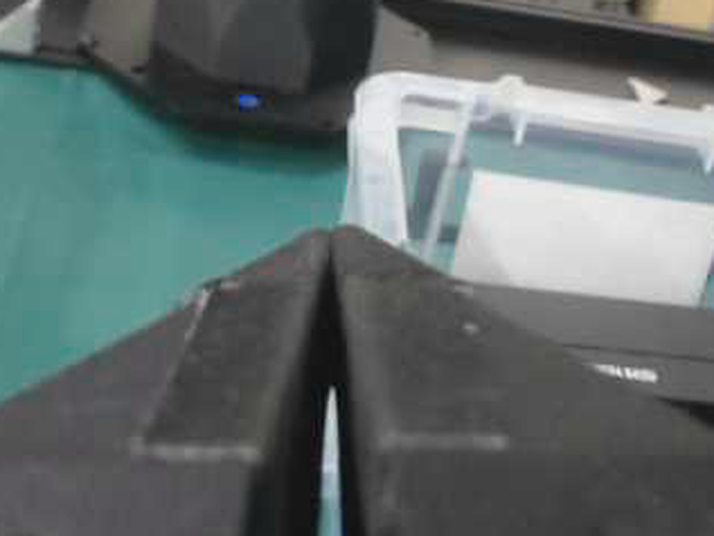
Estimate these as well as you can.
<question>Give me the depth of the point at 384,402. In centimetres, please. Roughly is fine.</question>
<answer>10 centimetres.</answer>
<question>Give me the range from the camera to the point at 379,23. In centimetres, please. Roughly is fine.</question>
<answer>87 centimetres.</answer>
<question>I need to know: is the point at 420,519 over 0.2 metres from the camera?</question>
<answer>No.</answer>
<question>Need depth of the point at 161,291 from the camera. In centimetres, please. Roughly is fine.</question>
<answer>65 centimetres.</answer>
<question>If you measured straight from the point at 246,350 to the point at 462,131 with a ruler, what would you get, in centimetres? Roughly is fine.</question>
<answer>40 centimetres.</answer>
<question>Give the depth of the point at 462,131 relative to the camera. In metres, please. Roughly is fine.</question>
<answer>0.51 metres.</answer>
